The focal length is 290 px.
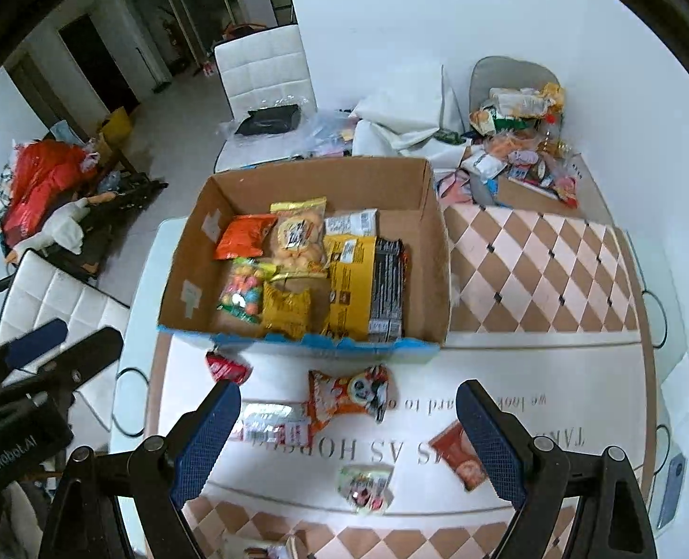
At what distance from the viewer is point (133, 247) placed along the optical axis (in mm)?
1478

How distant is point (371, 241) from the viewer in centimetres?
37.2

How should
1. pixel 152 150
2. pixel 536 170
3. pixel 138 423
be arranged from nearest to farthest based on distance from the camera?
1. pixel 138 423
2. pixel 536 170
3. pixel 152 150

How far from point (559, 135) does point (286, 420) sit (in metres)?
1.20

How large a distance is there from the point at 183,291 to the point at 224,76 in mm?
1141

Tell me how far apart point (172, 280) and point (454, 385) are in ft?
1.26

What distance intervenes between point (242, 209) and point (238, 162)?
675 mm

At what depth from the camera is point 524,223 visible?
1.378 ft

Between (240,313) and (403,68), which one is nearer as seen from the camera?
(240,313)

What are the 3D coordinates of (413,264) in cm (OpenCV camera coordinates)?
(9.6, -2.2, 40.1)

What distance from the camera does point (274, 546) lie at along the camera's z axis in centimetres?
23.9

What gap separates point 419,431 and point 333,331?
163 mm

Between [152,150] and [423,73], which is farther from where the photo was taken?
[152,150]

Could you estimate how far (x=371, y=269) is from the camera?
355mm

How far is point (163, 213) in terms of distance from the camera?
61.32 inches

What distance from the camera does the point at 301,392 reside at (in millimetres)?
348

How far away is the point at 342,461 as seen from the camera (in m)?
0.30

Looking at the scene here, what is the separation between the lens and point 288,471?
30.3cm

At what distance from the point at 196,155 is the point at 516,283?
2.14m

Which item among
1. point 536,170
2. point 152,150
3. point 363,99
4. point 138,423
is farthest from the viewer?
point 152,150

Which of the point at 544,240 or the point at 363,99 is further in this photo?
the point at 363,99

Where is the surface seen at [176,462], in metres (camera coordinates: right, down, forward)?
(-0.047, 0.049, 0.059)

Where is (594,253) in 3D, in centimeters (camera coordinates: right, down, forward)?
(45.1, -5.9, 38.1)
